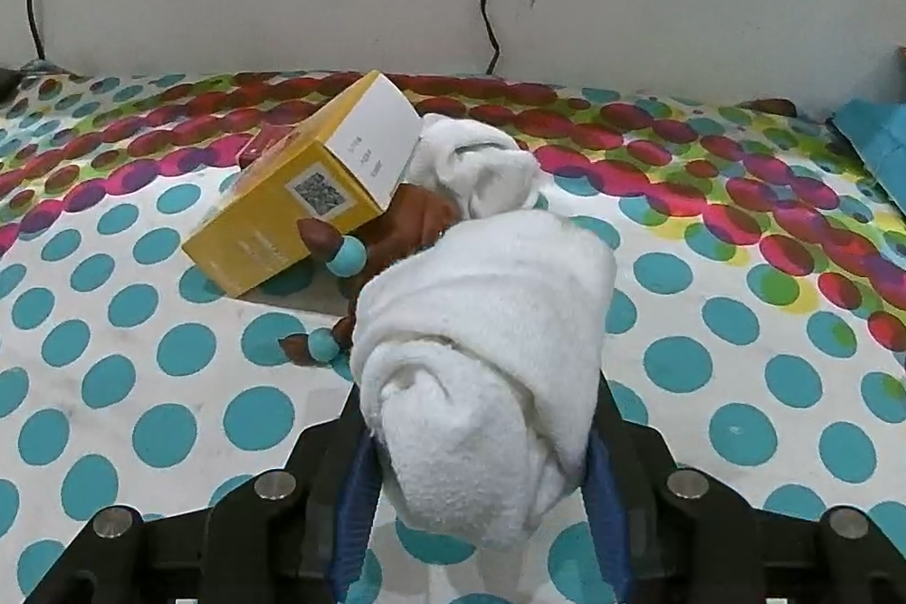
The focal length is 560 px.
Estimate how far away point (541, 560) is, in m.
0.129
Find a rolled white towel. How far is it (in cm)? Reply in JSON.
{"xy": [481, 346], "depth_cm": 8.9}
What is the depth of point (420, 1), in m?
0.323
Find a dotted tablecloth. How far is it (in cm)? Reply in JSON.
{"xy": [74, 436], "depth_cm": 14.4}
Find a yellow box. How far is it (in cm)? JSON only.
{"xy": [300, 191], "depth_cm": 15.7}
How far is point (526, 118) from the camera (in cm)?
30.6
